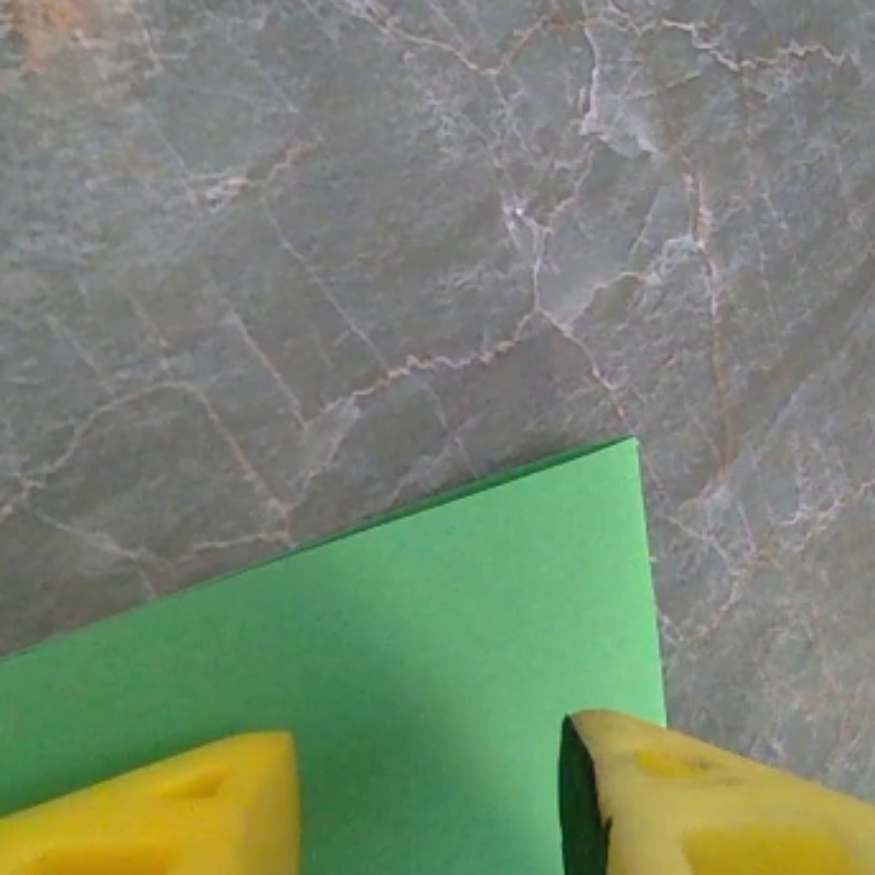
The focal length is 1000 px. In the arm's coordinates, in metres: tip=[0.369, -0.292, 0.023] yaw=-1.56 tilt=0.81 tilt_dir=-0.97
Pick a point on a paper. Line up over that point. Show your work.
Paper: at (385, 652)
Going straight down, the gripper lands at: (376, 740)
Offset right in the picture ≈ 0.001 m
Offset up in the picture ≈ 0.008 m
Picture right, in the arm's axes = (cos(yaw), sin(yaw)) = (cos(-1.56), sin(-1.56)) = (0.011, -1.000)
Picture up, in the arm's axes = (-sin(yaw), cos(yaw)) = (1.000, 0.011)
Move = offset right × picture right + offset up × picture up = 0.001 × (0.011, -1.000) + 0.008 × (1.000, 0.011) = (0.008, -0.001) m
Target = tip + move = (0.369, -0.292) + (0.008, -0.001) = (0.377, -0.293) m
Length of the move = √(0.008² + (-0.001)²) = 0.008 m
Lined up already (within 0.02 m)? 0.008 < 0.02, so yes
